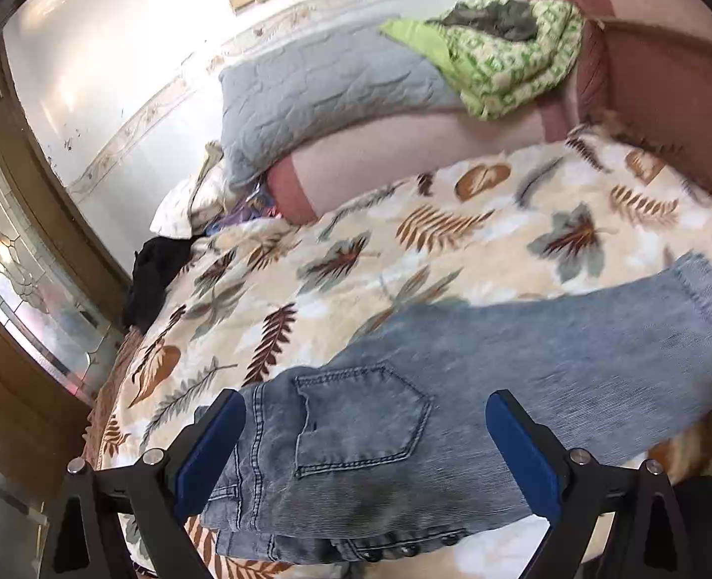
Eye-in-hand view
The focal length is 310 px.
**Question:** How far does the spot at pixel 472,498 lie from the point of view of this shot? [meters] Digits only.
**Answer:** 0.178

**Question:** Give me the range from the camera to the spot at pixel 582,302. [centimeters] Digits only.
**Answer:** 26.2

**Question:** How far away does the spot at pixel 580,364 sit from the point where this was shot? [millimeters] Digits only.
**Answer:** 216

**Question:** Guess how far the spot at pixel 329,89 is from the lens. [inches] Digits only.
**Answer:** 23.0

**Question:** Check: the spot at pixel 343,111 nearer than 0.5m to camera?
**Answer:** no

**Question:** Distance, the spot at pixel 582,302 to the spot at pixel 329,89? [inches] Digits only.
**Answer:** 25.2

